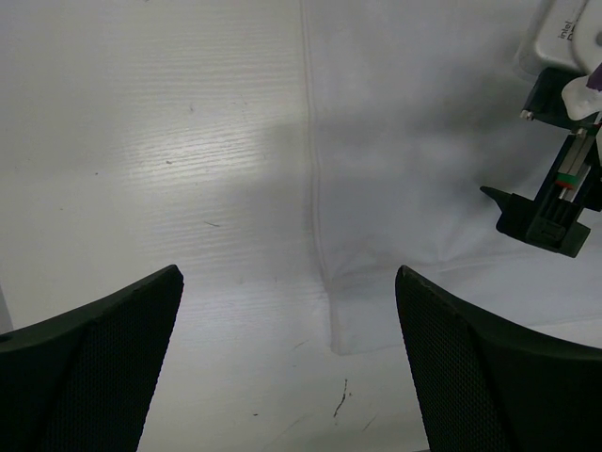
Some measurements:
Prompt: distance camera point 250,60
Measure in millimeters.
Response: 269 millimeters

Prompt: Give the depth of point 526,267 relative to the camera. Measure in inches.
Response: 12.5 inches

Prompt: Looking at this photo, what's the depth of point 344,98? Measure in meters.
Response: 0.279 meters

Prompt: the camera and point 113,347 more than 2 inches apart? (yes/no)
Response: yes

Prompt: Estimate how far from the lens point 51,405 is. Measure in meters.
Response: 0.072 meters

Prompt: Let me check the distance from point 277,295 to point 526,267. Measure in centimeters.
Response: 21.6 centimeters

